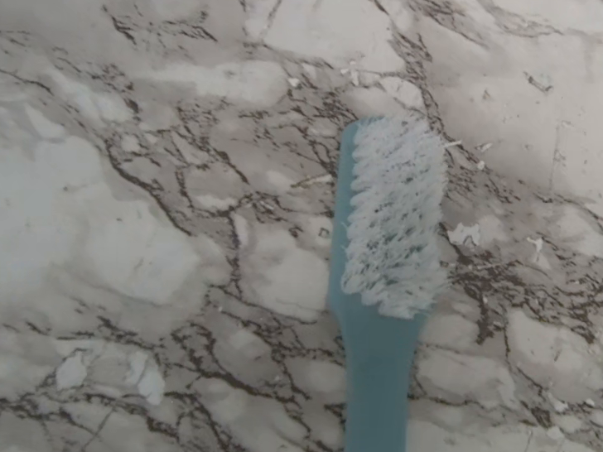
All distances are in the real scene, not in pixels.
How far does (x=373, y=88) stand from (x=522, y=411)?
0.12m

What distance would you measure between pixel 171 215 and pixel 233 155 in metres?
0.03

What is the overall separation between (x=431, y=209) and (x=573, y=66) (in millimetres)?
110

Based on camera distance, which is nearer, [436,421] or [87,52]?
[436,421]

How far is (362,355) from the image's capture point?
177 millimetres

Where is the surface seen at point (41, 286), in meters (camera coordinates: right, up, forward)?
(-0.068, -0.015, 0.189)

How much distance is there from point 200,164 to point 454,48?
110 millimetres

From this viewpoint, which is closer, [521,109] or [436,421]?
[436,421]

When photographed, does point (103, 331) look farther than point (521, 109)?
No

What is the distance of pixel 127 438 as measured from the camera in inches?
6.91

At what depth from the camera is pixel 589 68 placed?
0.23 m

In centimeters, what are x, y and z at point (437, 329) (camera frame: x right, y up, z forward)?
(4.6, -3.3, 18.7)

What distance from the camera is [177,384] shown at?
7.09 inches

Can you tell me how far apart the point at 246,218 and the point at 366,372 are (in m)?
0.06

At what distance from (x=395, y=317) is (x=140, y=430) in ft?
0.24

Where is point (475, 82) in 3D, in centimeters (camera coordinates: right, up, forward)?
(7.2, 5.6, 22.2)

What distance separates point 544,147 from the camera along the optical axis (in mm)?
214

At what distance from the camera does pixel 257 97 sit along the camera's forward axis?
214 millimetres

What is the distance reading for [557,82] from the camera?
0.739 ft

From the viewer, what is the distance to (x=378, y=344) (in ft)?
0.58

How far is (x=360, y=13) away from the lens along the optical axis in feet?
0.76
